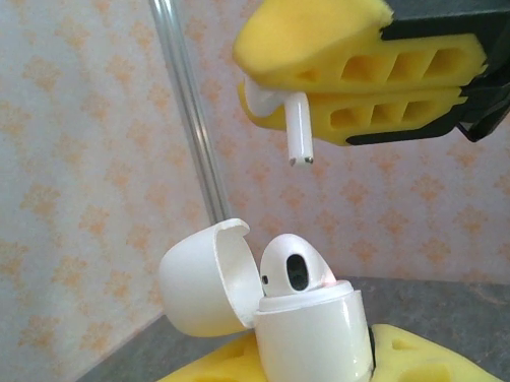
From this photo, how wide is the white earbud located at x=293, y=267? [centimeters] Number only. 1.2
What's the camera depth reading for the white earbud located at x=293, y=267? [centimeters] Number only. 7.2
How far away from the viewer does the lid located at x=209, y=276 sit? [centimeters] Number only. 6.8
